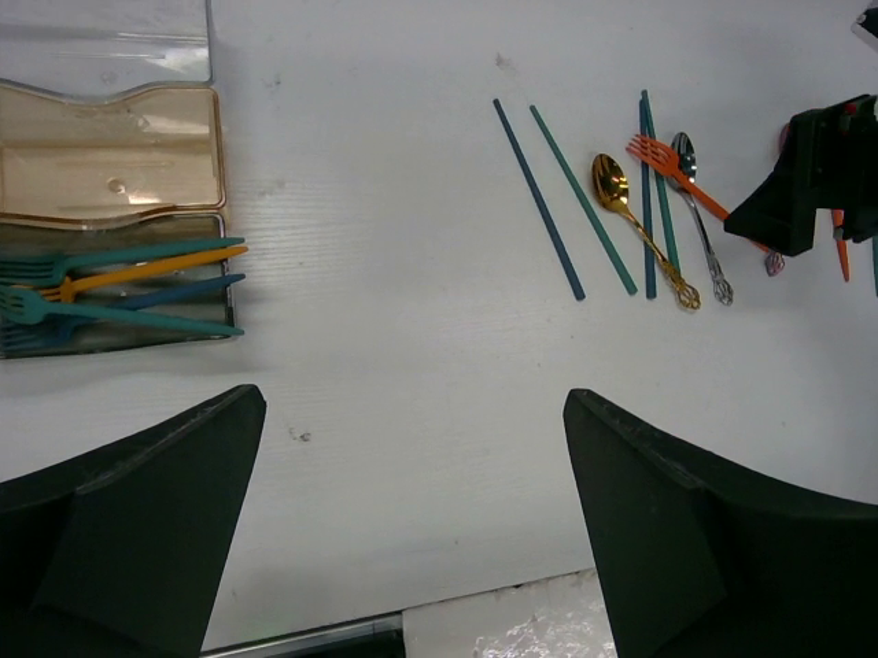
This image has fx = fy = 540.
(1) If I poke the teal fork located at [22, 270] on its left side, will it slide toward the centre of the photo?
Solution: yes
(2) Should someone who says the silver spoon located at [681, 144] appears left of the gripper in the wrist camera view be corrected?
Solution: yes
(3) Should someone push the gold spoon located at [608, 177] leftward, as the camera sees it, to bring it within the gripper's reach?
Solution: yes
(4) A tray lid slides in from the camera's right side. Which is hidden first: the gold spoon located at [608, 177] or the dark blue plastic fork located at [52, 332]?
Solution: the gold spoon
